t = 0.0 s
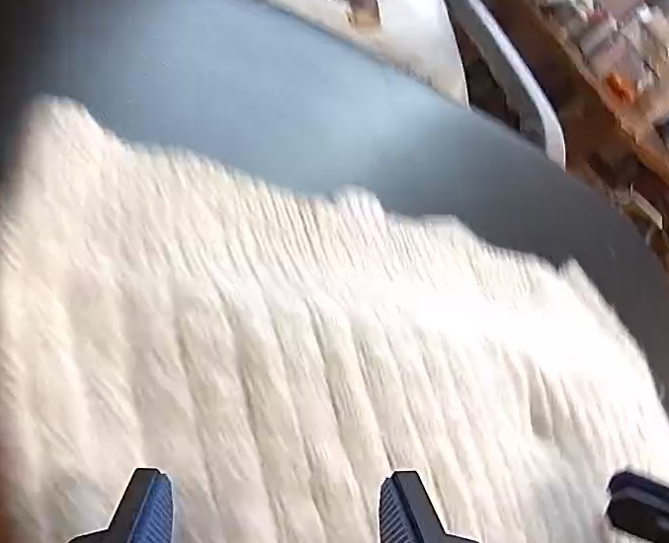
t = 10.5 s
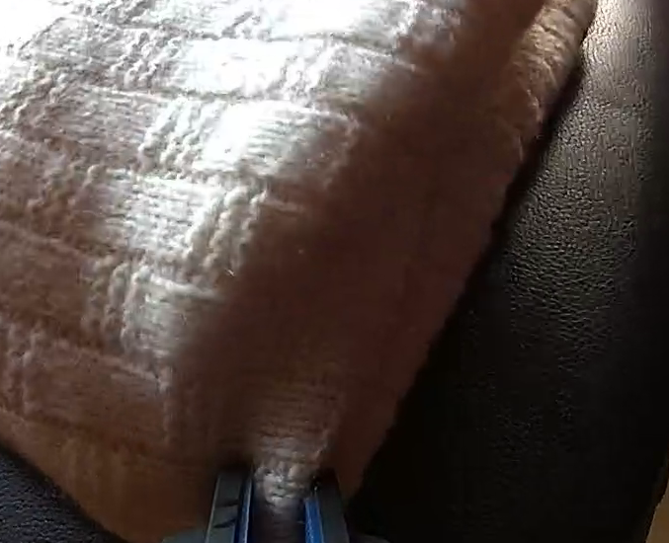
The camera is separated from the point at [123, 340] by 115 mm.
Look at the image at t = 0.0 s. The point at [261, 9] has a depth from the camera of 431 mm.
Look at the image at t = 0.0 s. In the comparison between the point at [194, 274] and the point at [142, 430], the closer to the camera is the point at [142, 430].
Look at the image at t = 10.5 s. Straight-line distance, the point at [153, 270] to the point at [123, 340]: 16 mm.
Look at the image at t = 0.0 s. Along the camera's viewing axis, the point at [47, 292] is 166 mm out.
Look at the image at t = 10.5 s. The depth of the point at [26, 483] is 160 mm.
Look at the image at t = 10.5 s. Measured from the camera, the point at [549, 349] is 158 mm away.
